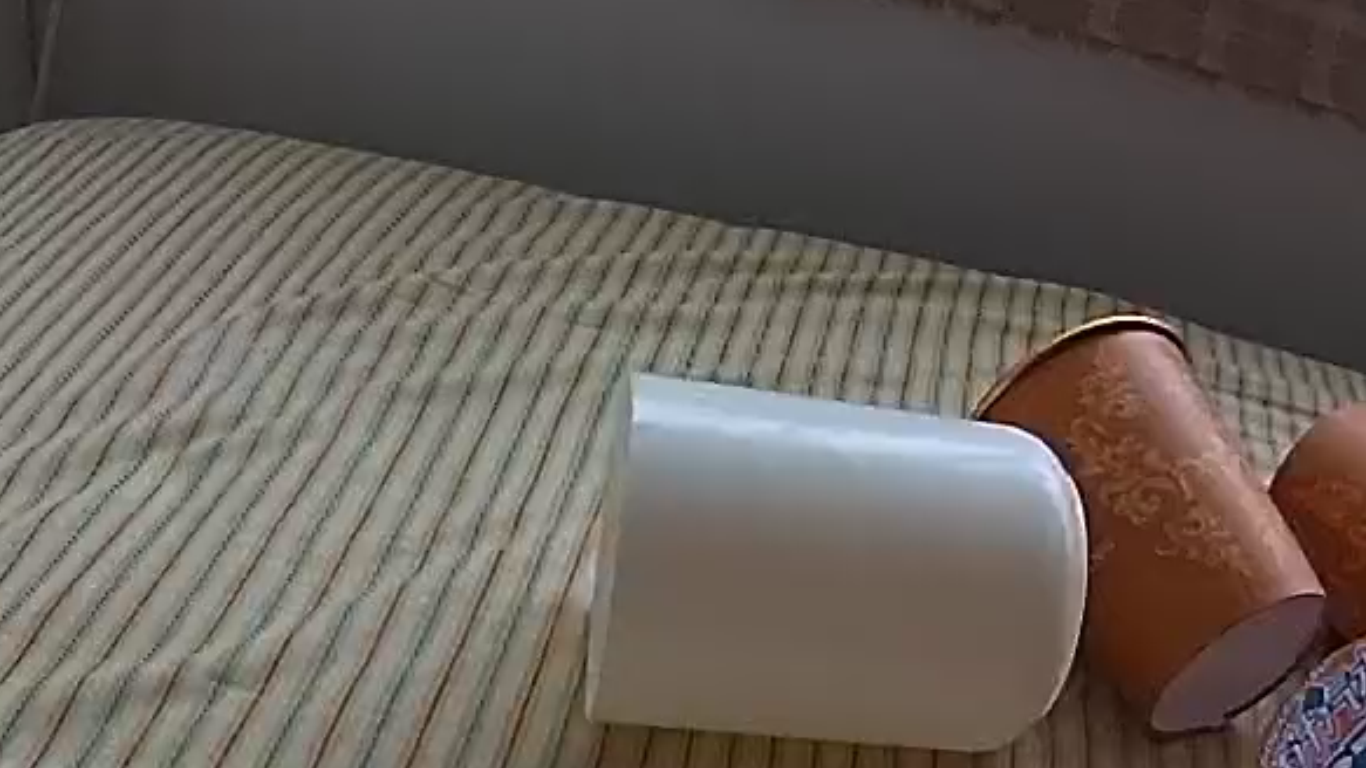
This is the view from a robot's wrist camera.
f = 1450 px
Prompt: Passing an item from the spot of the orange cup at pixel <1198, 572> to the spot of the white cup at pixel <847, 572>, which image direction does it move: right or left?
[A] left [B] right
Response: A

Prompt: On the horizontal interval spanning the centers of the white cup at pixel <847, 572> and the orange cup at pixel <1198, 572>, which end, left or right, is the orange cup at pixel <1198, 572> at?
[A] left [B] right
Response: B

